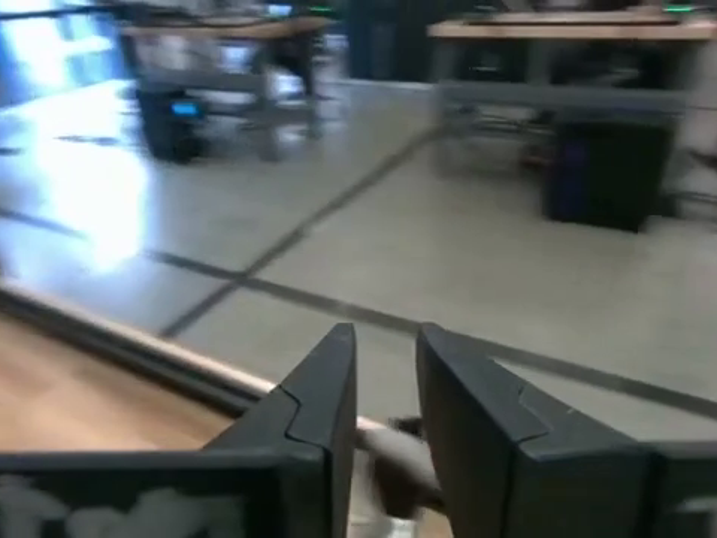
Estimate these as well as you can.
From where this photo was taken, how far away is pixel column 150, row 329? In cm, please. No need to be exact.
Seen from the camera, pixel column 150, row 329 lies at a depth of 176 centimeters.
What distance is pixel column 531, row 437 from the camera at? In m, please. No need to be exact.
Pixel column 531, row 437 has a depth from the camera of 0.06 meters.
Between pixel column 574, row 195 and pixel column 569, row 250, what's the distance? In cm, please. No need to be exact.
Pixel column 574, row 195 and pixel column 569, row 250 are 31 centimeters apart.
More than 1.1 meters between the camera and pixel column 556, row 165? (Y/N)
Y
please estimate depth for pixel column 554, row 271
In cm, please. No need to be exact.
In this image, the depth of pixel column 554, row 271 is roughly 202 centimeters.
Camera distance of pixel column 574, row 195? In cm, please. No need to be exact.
The camera sees pixel column 574, row 195 at a depth of 230 centimeters.
